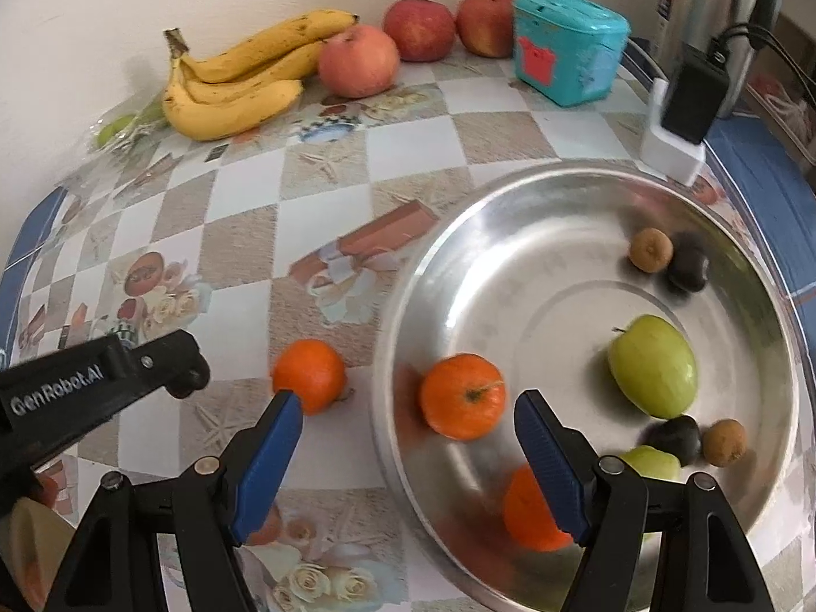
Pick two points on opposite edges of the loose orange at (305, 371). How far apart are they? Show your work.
Real size ≈ 3.3 cm
Endpoints: (280, 353), (340, 396)
Apparent size = √((340 - 280)² + (396 - 353)²) = 74 px
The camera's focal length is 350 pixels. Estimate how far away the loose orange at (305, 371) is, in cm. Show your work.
Distance = focal length × real size / apparent size = 350 × 3.3 / 74 = 15.6 cm
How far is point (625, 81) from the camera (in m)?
0.256
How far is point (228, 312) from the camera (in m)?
0.202
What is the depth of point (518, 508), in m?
0.115
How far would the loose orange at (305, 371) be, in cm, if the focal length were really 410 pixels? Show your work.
Distance = focal length × real size / apparent size = 410 × 3.3 / 74 = 18.3 cm
